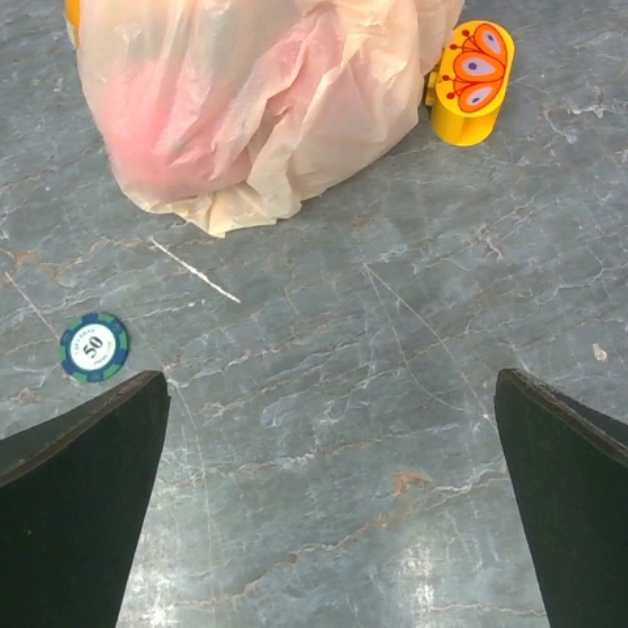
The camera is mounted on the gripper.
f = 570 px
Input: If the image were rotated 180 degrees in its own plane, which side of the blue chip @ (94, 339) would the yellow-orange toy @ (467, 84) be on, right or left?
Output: left
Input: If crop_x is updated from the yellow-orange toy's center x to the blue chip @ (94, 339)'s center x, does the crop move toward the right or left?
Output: left
